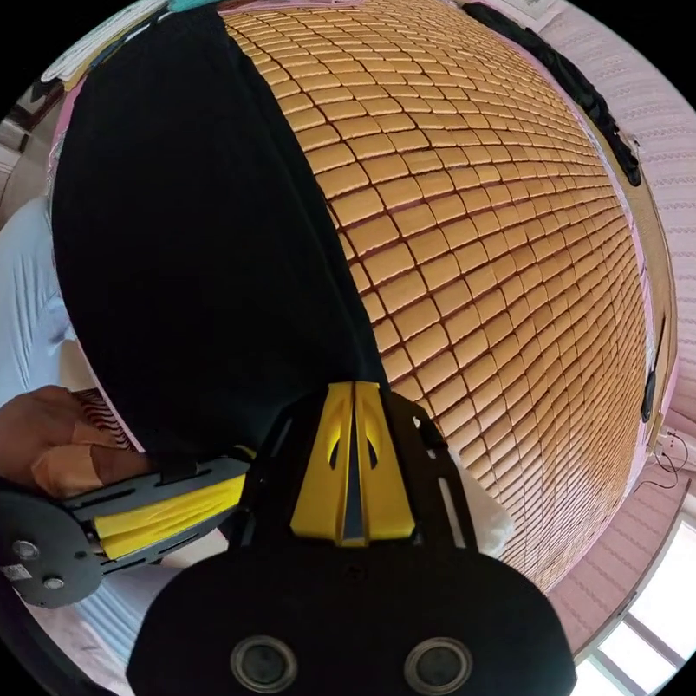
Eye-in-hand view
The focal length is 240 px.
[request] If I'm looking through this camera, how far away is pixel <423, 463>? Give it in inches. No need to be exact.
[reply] 3
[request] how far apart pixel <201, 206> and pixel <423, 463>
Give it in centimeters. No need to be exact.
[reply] 19
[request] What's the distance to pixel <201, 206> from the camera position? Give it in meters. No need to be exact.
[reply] 0.13
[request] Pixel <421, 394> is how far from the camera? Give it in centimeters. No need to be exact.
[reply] 19
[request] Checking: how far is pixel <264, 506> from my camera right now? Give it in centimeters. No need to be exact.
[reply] 6
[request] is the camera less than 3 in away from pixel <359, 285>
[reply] no
